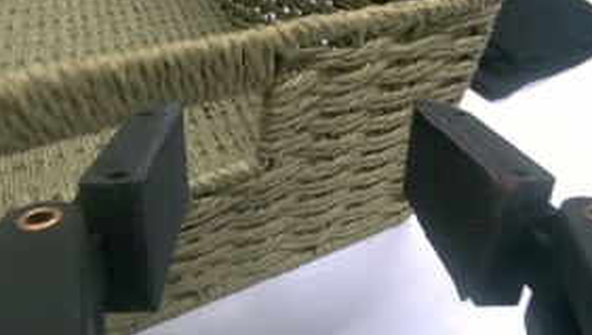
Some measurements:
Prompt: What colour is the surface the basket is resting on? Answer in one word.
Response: White

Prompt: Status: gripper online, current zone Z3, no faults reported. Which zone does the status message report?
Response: Zone Z3

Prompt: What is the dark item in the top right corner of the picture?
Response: Folded black fabric

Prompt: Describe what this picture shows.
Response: Two black gripper fingers are positioned around the side of a tan woven basket, with something dark and folded behind it.

Prompt: does the surface at (x=569, y=68) sit closer to the lens than the surface at (x=277, y=251) does
Response: no

